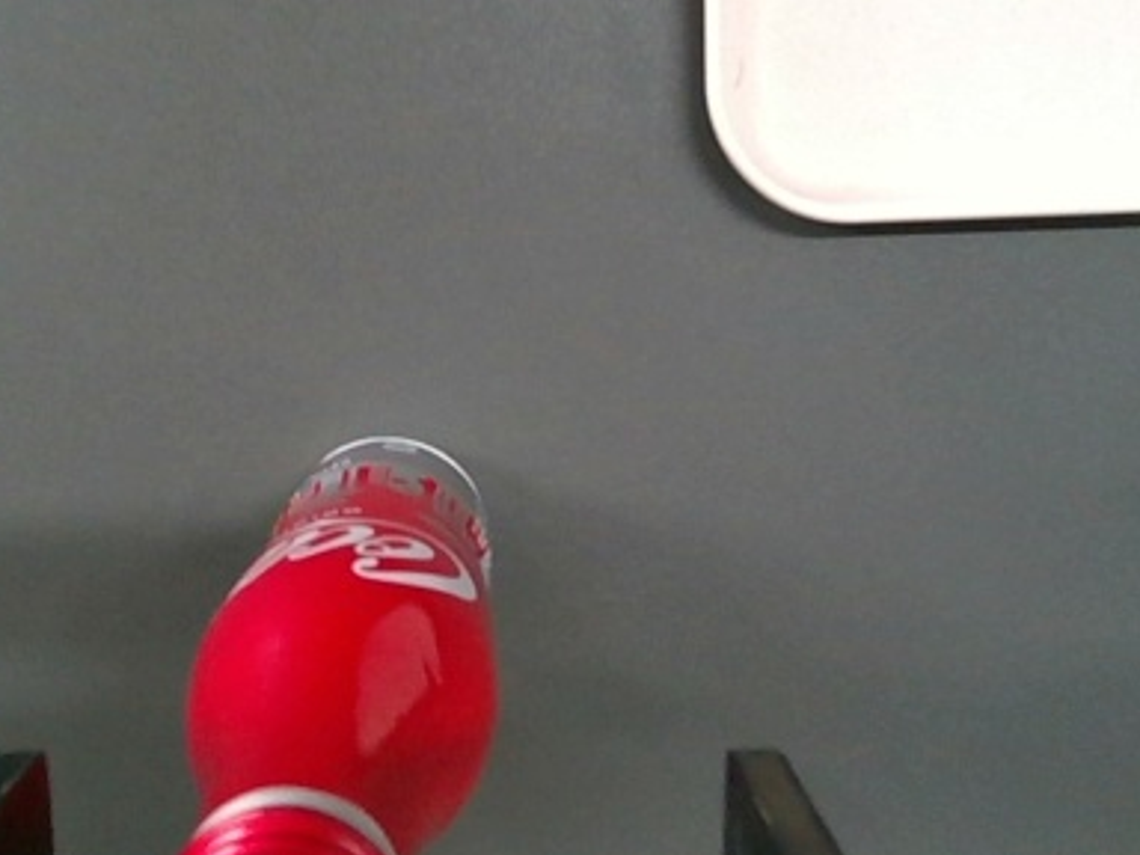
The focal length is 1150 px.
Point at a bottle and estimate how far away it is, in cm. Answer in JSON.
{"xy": [345, 690], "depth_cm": 15.6}
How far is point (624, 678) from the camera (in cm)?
30.1
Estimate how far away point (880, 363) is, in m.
0.291
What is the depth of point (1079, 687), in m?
0.301
